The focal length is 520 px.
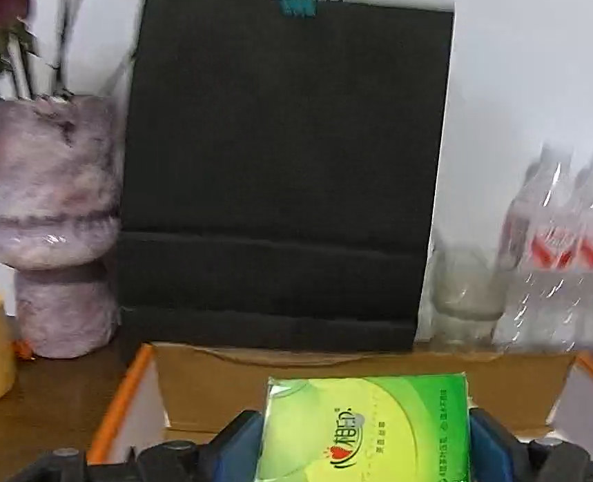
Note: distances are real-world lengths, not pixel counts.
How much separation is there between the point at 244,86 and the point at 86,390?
0.286 metres

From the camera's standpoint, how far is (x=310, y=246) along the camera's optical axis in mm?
419

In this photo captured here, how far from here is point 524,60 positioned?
1.580ft

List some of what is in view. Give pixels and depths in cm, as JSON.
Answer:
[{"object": "black paper bag", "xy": [286, 170], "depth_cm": 40.7}, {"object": "green tissue pack", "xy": [365, 449], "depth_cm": 12.2}, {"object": "open cardboard box", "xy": [322, 364], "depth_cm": 35.6}]

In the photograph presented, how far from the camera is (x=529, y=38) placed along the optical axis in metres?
0.475

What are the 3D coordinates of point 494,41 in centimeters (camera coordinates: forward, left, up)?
(47.8, -19.7, 21.2)

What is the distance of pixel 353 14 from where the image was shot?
0.381 meters

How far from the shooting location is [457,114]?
1.646ft

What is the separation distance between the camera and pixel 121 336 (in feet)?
1.421

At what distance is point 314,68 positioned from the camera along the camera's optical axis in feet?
1.283

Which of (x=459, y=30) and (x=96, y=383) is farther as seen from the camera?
(x=459, y=30)

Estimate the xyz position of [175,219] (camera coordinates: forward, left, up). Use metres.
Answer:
(0.415, 0.099, 0.019)

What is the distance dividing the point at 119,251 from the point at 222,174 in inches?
4.28

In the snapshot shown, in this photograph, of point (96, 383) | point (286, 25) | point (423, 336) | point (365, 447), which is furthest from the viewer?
point (423, 336)

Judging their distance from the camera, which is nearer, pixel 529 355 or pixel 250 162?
pixel 529 355

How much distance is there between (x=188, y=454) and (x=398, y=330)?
348mm

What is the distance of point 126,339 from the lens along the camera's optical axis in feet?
1.422

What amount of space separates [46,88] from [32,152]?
5.5 cm
